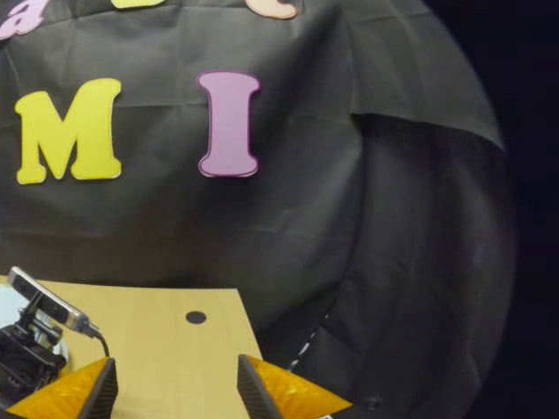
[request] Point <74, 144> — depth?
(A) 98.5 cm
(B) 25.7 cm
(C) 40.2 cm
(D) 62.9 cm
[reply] D
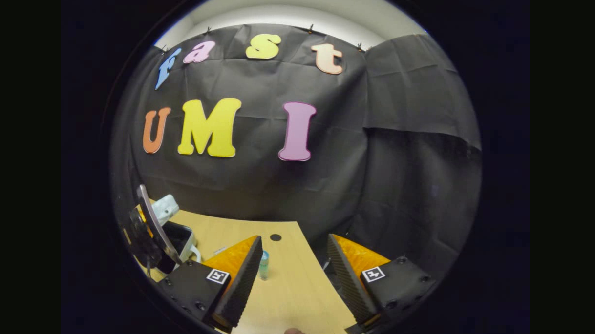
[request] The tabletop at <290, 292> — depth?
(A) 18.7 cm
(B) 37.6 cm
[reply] B
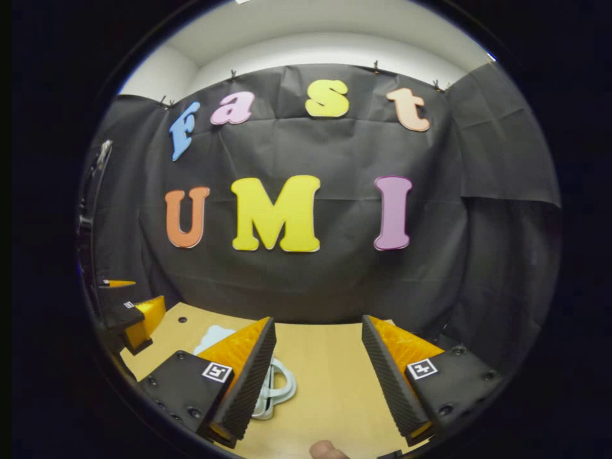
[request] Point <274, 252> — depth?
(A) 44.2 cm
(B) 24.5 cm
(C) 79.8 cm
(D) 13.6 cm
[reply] C
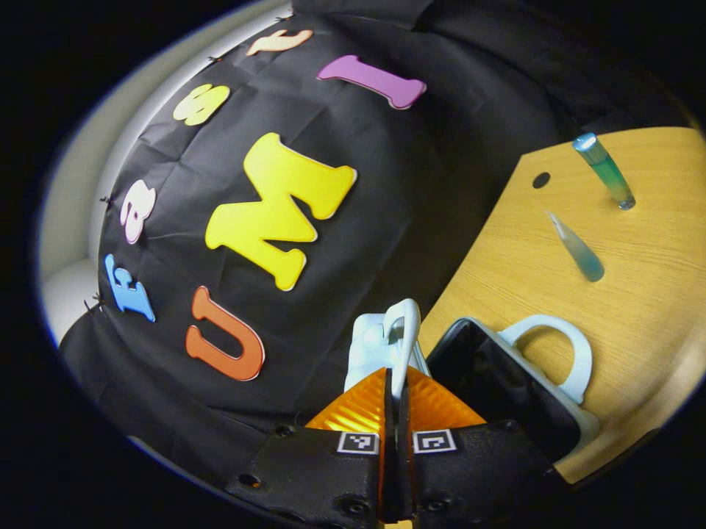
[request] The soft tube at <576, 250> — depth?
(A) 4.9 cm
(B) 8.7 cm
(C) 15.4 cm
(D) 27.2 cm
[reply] C
